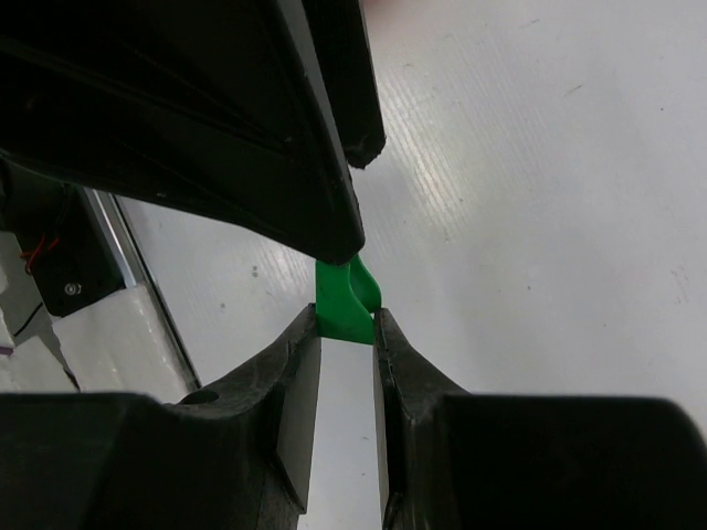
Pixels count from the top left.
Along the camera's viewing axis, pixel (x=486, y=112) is 34.7 centimetres out.
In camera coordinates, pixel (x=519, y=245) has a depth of 34.3 centimetres.
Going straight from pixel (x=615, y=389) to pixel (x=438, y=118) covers 25.5 centimetres.
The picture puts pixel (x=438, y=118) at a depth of 35.1 centimetres.
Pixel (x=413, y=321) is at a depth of 35.1 centimetres.
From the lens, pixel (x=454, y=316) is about 34.7 centimetres away.
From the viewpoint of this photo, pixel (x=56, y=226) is 36.8 centimetres away.
